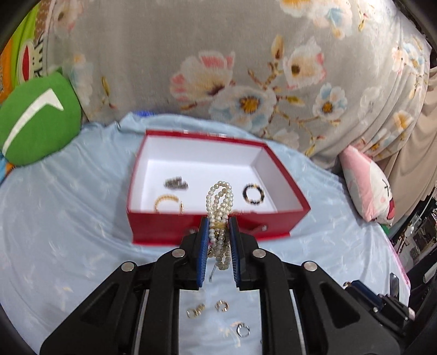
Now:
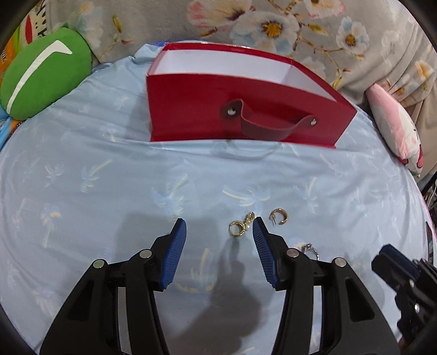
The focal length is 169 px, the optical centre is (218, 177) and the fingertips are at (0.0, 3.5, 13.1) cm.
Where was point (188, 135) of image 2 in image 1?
[161, 242]
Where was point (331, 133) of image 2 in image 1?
[284, 228]
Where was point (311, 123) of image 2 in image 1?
[262, 229]
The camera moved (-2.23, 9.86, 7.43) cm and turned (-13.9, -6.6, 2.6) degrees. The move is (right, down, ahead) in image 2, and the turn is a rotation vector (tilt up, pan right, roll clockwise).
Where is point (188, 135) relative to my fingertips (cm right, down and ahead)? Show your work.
In image 1: (161, 242)
Lens distortion: too large to triangulate
Estimated depth ≈ 20.6 cm
Right of the camera ≈ -3.8 cm
Down from the camera ≈ -5.3 cm
Offset = (right, down, depth) − fingertips = (-3.8, -5.3, 20.6) − (0.0, 3.5, 13.1) = (-3.8, -8.8, 7.5) cm
Would closing now pinch that exact spot? no
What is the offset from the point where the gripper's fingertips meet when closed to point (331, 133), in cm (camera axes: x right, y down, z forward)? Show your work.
In image 1: (284, 228)
Lens distortion: too large to triangulate
Estimated depth ≈ 23.9 cm
Right of the camera ≈ 19.8 cm
Down from the camera ≈ -7.6 cm
Offset = (right, down, depth) − fingertips = (19.8, -7.6, 23.9) − (0.0, 3.5, 13.1) = (19.8, -11.1, 10.8) cm
Would closing now pinch that exact spot? no
